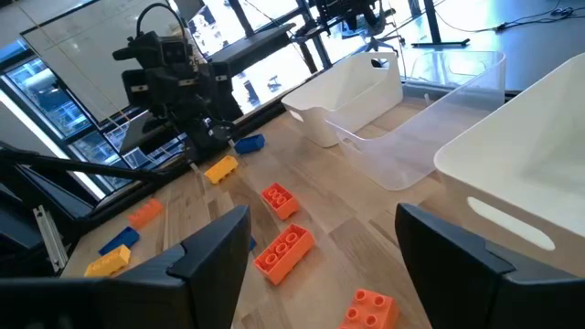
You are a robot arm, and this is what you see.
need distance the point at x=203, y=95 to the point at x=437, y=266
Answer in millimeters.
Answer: 584 mm
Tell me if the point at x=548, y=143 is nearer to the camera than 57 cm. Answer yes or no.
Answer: yes
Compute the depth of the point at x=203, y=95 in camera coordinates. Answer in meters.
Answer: 0.593 m
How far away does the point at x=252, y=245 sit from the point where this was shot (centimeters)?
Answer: 38.5 cm
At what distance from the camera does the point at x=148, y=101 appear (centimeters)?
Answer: 54.7 cm
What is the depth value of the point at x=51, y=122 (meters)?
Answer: 2.978 m
